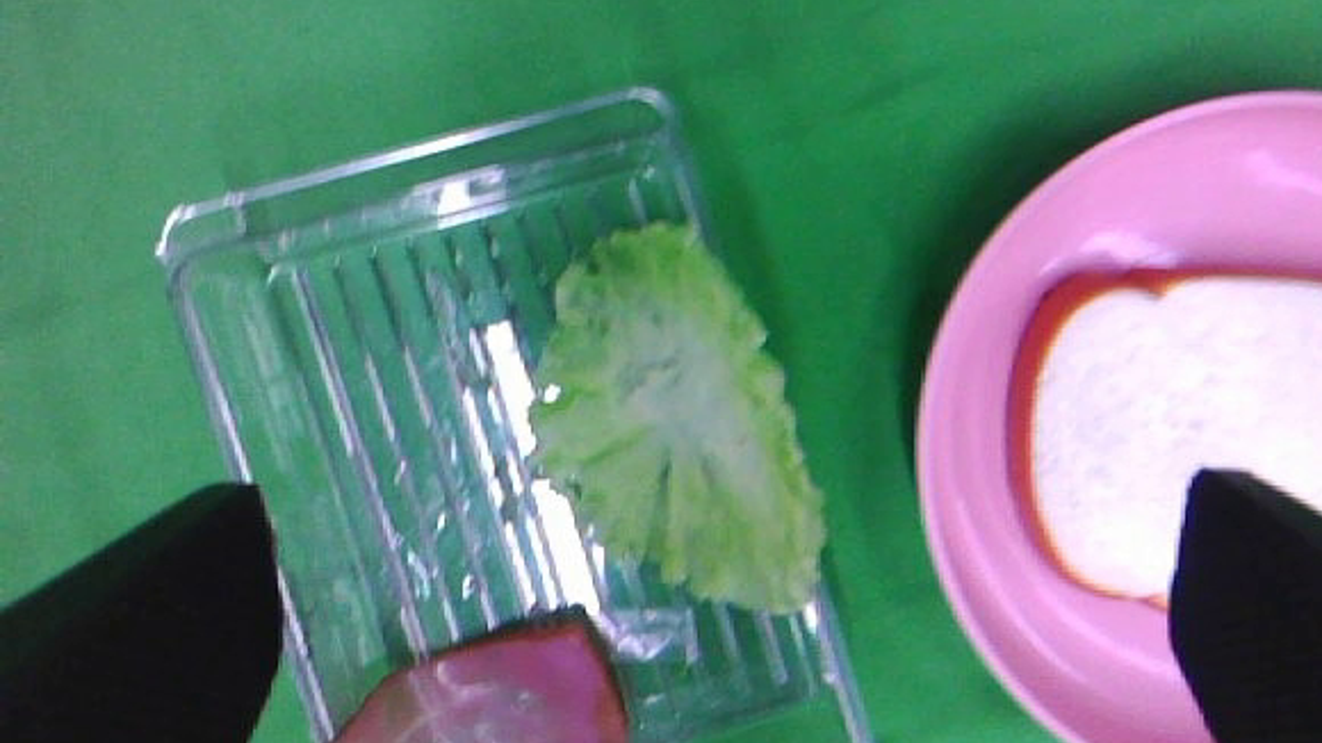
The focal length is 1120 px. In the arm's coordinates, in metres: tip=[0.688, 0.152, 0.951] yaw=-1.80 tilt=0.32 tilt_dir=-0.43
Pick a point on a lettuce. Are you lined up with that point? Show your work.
Lettuce: pixel (662, 413)
Going straight down, the gripper lands at: (663, 333)
Offset right in the image ≈ -0.001 m
Offset up in the image ≈ -0.024 m
Image right, in the arm's axes = (cos(yaw), sin(yaw)) = (cos(-1.80), sin(-1.80)) = (-0.227, -0.974)
Image up, in the arm's axes = (-sin(yaw), cos(yaw)) = (0.974, -0.227)
Move = offset right × image right + offset up × image up = -0.001 × (-0.227, -0.974) + (-0.024) × (0.974, -0.227) = (-0.023, 0.006) m
New position = tip + move = (0.688, 0.152) + (-0.023, 0.006) = (0.665, 0.158) m
Distance to move = √((-0.023)² + 0.006²) = 0.024 m
Lined up (within 0.02 m)? 0.024 ≥ 0.02, so no
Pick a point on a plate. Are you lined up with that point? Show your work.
Plate: pixel (1304, 183)
Going straight down, the gripper lands at: (663, 333)
Offset right in the image ≈ 0.186 m
Offset up in the image ≈ 0.047 m
Image right, in the arm's axes = (cos(yaw), sin(yaw)) = (cos(-1.80), sin(-1.80)) = (-0.227, -0.974)
Image up, in the arm's axes = (-sin(yaw), cos(yaw)) = (0.974, -0.227)
Move = offset right × image right + offset up × image up = 0.186 × (-0.227, -0.974) + 0.047 × (0.974, -0.227) = (0.004, -0.192) m
New position = tip + move = (0.688, 0.152) + (0.004, -0.192) = (0.692, -0.040) m
Distance to move = √(0.004² + (-0.192)²) = 0.192 m
Lined up (within 0.02 m)? 0.192 ≥ 0.02, so no
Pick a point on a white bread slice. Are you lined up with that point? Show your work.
White bread slice: pixel (1314, 388)
Going straight down, the gripper lands at: (663, 333)
Offset right in the image ≈ 0.182 m
Offset up in the image ≈ -0.012 m
Image right, in the arm's axes = (cos(yaw), sin(yaw)) = (cos(-1.80), sin(-1.80)) = (-0.227, -0.974)
Image up, in the arm's axes = (-sin(yaw), cos(yaw)) = (0.974, -0.227)
Move = offset right × image right + offset up × image up = 0.182 × (-0.227, -0.974) + (-0.012) × (0.974, -0.227) = (-0.053, -0.175) m
New position = tip + move = (0.688, 0.152) + (-0.053, -0.175) = (0.635, -0.023) m
Distance to move = √((-0.053)² + (-0.175)²) = 0.183 m
Lined up (within 0.02 m)? 0.183 ≥ 0.02, so no
